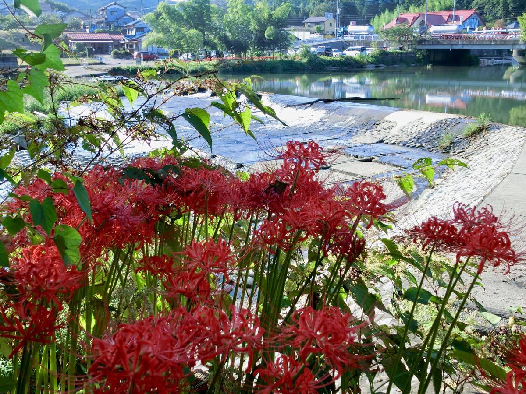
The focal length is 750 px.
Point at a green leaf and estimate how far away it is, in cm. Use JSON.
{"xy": [68, 244], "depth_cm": 142.6}
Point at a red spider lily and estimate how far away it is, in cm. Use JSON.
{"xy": [220, 333], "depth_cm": 139.1}
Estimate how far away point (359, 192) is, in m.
1.458
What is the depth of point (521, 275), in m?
1.948
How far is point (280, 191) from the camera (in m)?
1.481
